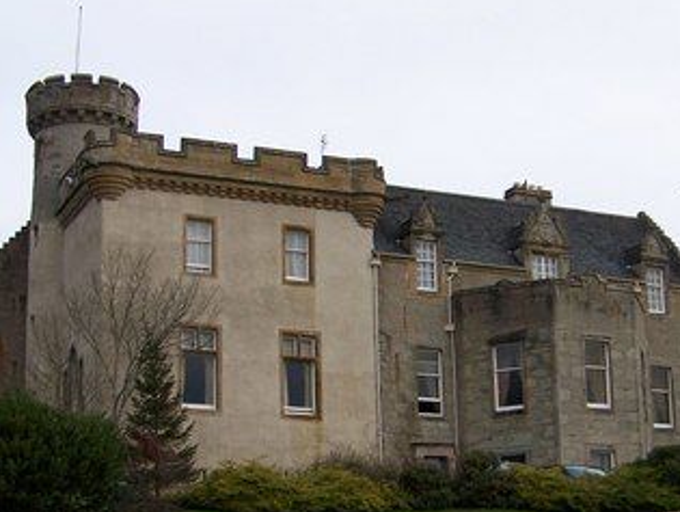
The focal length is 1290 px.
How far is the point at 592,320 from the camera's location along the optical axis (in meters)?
40.3

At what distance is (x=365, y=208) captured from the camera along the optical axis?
39.7 metres

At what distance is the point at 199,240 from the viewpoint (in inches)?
1481

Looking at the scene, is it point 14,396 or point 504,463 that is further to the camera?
point 504,463

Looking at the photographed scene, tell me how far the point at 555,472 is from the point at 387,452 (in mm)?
6736

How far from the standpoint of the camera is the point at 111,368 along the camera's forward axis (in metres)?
34.3

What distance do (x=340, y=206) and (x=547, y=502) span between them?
1198 centimetres

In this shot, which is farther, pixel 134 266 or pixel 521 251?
pixel 521 251

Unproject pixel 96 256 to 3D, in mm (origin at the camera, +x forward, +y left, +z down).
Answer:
(36323, 6810, 17)

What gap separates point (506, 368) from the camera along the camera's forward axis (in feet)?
133

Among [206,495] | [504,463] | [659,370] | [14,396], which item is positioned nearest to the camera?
[14,396]

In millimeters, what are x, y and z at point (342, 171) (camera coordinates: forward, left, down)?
(39737, -75, -2558)

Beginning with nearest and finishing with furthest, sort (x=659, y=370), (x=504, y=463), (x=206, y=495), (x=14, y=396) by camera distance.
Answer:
(x=14, y=396) < (x=206, y=495) < (x=504, y=463) < (x=659, y=370)

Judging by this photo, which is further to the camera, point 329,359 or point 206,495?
point 329,359

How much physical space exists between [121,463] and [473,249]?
2011 centimetres

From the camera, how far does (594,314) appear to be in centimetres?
4042

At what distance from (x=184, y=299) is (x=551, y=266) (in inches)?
586

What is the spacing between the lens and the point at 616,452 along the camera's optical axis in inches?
1567

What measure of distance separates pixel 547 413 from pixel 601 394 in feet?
6.81

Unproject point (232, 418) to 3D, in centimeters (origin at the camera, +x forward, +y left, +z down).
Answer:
(3624, 305, 457)

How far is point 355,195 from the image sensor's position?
3948cm

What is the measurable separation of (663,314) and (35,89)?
22.8 meters

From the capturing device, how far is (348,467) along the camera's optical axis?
33400 mm
